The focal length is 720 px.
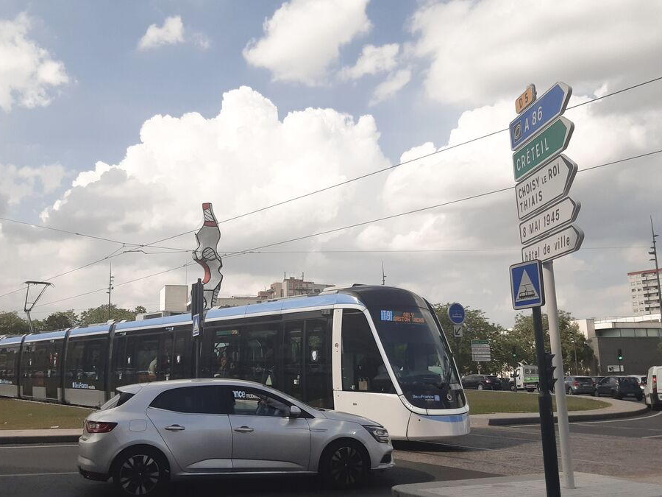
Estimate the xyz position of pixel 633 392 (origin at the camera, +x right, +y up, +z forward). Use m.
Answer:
(18.54, -8.81, 45.34)

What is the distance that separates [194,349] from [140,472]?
9882mm

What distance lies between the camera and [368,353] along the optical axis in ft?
48.3

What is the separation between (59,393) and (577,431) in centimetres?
2039

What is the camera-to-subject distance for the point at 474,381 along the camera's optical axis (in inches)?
2405

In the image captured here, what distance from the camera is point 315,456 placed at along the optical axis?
9659mm

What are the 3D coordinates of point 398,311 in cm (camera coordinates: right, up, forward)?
(139, -132, 1505)

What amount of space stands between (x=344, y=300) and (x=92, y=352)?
14.8m

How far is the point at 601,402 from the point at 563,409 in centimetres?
2722

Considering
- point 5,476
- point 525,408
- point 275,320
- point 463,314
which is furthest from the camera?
point 525,408

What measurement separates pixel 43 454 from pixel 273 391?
5.95 meters

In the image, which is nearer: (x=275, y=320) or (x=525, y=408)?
(x=275, y=320)

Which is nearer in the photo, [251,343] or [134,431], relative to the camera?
[134,431]

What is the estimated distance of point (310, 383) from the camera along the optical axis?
1583 cm

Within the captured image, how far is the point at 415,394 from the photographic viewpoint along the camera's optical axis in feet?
46.1

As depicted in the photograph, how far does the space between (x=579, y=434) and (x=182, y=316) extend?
11.8 meters

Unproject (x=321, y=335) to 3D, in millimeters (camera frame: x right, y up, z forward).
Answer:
(-207, -1908, 15833)

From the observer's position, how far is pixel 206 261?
90.9 ft

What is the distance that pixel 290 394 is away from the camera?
16.3 m

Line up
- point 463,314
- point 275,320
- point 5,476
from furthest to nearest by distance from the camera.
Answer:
point 463,314, point 275,320, point 5,476

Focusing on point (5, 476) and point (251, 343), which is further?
point (251, 343)

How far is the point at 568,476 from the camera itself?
8.99 meters

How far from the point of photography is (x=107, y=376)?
25.6 meters
